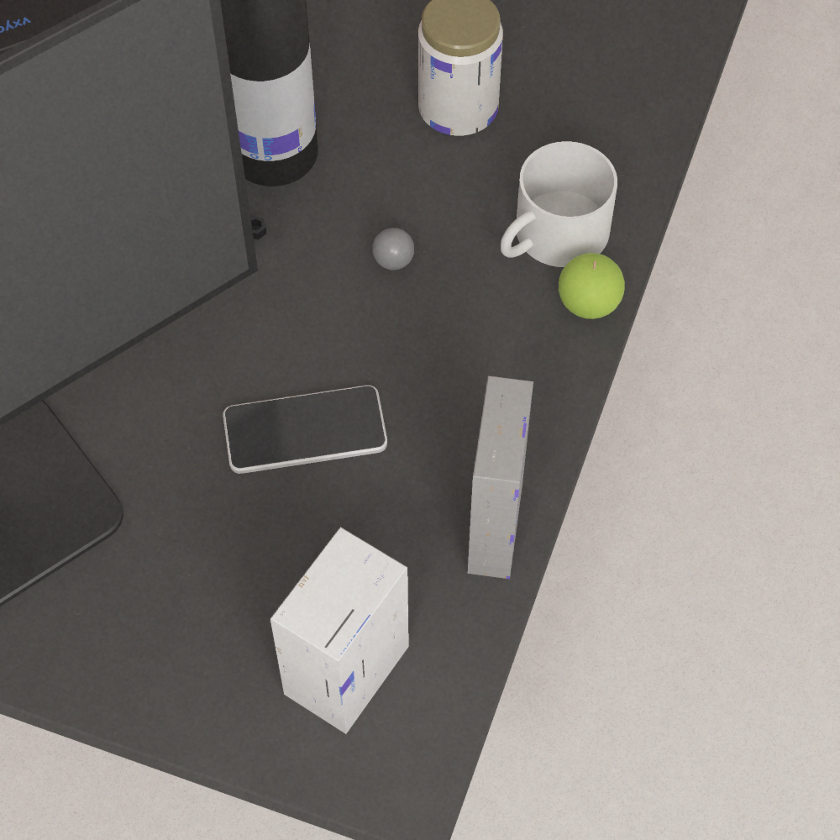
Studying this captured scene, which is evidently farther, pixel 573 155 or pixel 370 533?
pixel 573 155

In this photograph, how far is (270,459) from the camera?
61.67 inches

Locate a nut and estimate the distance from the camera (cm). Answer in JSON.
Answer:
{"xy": [260, 223], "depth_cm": 169.9}

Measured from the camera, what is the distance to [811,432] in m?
2.480

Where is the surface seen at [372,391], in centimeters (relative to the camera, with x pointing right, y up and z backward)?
(-4.3, 2.6, -160.2)

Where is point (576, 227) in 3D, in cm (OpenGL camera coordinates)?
(14.5, 17.8, -162.6)

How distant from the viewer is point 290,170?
1715mm

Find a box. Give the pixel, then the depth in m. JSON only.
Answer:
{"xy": [342, 629], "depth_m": 1.322}

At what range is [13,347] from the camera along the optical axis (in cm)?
138.5

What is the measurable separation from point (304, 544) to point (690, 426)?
3.517 ft

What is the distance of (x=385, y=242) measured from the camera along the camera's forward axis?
164.9cm

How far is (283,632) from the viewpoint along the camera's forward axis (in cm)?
133.5

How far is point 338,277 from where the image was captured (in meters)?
1.675

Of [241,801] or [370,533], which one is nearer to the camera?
[370,533]

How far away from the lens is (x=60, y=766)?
7.333 feet

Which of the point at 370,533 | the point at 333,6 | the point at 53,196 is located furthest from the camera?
the point at 333,6

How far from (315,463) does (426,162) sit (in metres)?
0.354

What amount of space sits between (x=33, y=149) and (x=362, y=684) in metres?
0.494

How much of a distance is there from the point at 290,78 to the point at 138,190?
0.313m
